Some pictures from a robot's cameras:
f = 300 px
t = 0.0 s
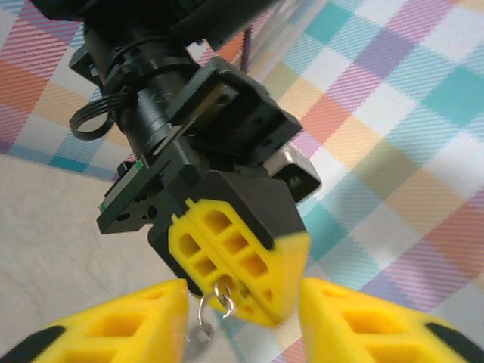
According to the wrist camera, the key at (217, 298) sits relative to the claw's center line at 29 millimetres down.
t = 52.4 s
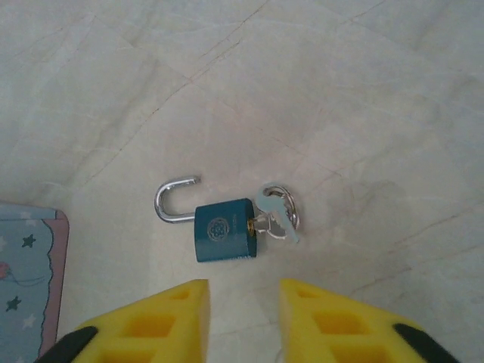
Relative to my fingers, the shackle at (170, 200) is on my left.
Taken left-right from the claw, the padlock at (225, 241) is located 7 millimetres left.
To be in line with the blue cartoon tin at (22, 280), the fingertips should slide 110 millimetres left.
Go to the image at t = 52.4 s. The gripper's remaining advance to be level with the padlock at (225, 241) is 30 millimetres.
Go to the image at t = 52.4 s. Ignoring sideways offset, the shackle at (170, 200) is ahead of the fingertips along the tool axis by 59 millimetres.
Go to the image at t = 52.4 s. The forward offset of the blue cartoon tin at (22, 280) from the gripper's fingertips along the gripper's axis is 43 millimetres.
